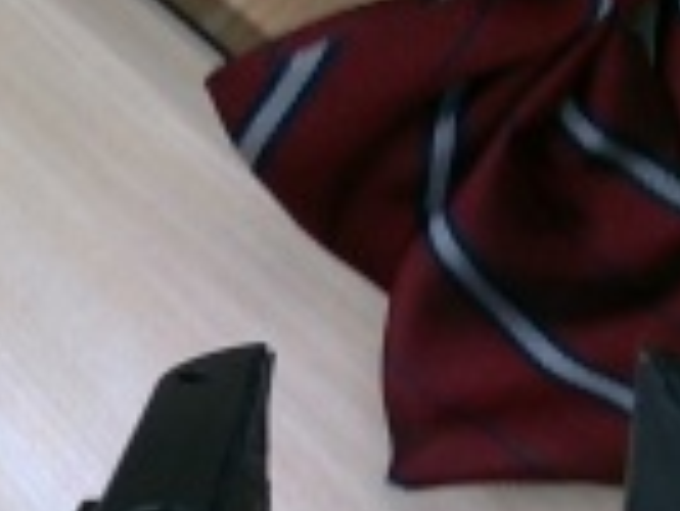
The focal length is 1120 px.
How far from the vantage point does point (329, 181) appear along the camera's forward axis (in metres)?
0.175

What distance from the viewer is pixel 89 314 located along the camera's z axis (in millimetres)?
230

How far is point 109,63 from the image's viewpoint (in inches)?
9.66

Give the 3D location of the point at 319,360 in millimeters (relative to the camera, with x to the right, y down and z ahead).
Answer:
(-4, 20, 212)

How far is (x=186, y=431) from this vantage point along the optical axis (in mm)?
85

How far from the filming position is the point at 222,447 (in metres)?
0.082

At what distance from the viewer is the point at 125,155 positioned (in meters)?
0.238

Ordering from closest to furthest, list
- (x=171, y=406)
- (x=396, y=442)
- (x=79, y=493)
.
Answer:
(x=171, y=406) < (x=396, y=442) < (x=79, y=493)

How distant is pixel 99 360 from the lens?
226 mm

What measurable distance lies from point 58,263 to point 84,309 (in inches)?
0.49

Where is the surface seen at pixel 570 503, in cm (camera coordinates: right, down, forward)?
(4.0, 4.3, 19.1)

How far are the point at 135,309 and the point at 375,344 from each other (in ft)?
0.170

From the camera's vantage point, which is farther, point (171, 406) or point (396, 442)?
point (396, 442)

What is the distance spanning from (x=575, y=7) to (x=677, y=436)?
3.85 inches

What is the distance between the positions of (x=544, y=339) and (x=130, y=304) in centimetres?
8.7

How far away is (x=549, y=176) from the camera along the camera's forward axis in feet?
0.615

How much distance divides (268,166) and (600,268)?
5.9 centimetres

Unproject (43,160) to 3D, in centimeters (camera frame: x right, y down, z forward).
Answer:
(-6.4, -2.0, 24.4)

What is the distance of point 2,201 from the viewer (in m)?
0.244

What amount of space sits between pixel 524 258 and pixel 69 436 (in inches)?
3.97

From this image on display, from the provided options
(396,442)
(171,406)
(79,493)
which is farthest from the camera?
(79,493)
